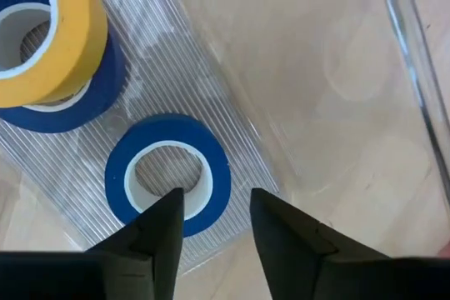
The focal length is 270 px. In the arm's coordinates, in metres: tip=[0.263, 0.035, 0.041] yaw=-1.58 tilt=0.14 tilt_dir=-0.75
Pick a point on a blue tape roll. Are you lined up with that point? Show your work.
Blue tape roll: pixel (167, 173)
Going straight down, the gripper lands at: (205, 176)
Gap right in the image ≈ -0.020 m
Gap up in the image ≈ -0.006 m
Image right, in the arm's axes = (cos(yaw), sin(yaw)) = (cos(-1.58), sin(-1.58)) = (-0.009, -1.000)
Image up, in the arm's axes = (-sin(yaw), cos(yaw)) = (1.000, -0.009)
Move = gap right * image right + gap up * image up = -0.020 * (-0.009, -1.000) + (-0.006) * (1.000, -0.009) = (-0.006, 0.020) m
New position = tip + move = (0.263, 0.035) + (-0.006, 0.020) = (0.257, 0.055) m
Distance to move = sqrt((-0.006)^2 + 0.020^2) = 0.021 m
Lined up (within 0.02 m)? 0.021 >= 0.02, so no
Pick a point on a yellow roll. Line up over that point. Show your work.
Yellow roll: pixel (14, 42)
Going straight down, the gripper lands at: (205, 176)
Gap right in the image ≈ -0.088 m
Gap up in the image ≈ 0.065 m
Image right, in the arm's axes = (cos(yaw), sin(yaw)) = (cos(-1.58), sin(-1.58)) = (-0.009, -1.000)
Image up, in the arm's axes = (-sin(yaw), cos(yaw)) = (1.000, -0.009)
Move = gap right * image right + gap up * image up = -0.088 * (-0.009, -1.000) + 0.065 * (1.000, -0.009) = (0.066, 0.087) m
New position = tip + move = (0.263, 0.035) + (0.066, 0.087) = (0.329, 0.122) m
Distance to move = sqrt(0.066^2 + 0.087^2) = 0.109 m
Lined up before moving (within 0.02 m)? 0.109 >= 0.02, so no
